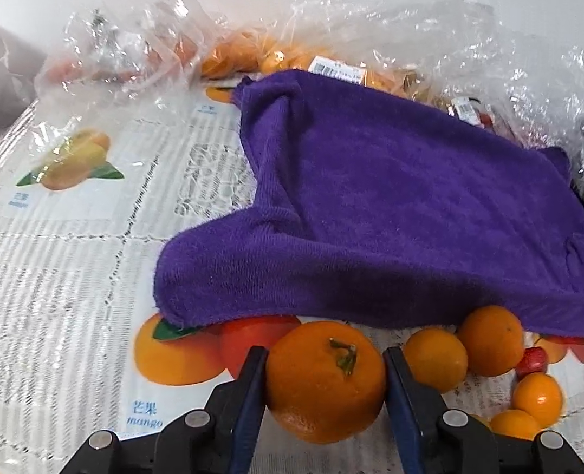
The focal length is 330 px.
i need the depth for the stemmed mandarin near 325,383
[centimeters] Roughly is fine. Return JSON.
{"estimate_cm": 9}
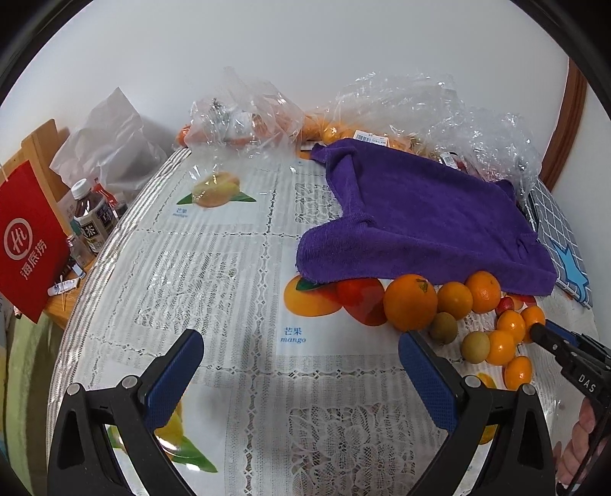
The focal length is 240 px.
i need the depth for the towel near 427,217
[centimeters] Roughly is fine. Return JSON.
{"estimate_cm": 26}
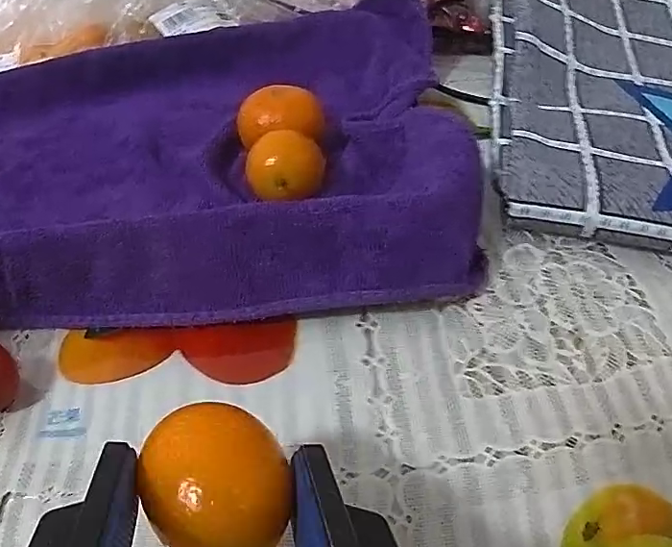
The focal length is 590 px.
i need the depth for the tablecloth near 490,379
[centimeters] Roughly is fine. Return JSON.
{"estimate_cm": 17}
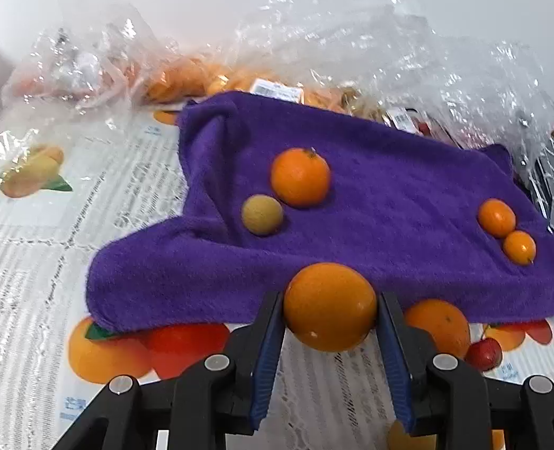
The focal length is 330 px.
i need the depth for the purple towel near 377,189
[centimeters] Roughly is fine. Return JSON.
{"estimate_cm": 28}
